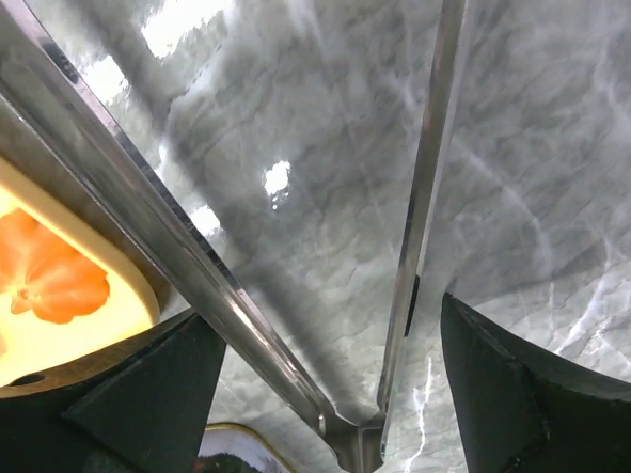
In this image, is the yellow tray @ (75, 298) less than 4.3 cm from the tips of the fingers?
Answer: nope
